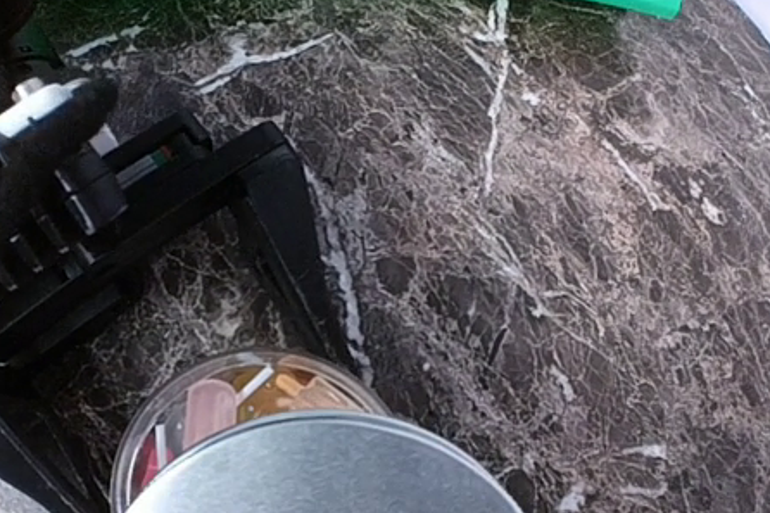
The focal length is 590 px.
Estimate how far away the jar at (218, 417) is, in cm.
17.3
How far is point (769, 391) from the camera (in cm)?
22.9
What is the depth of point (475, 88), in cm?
25.6
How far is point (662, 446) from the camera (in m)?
0.220
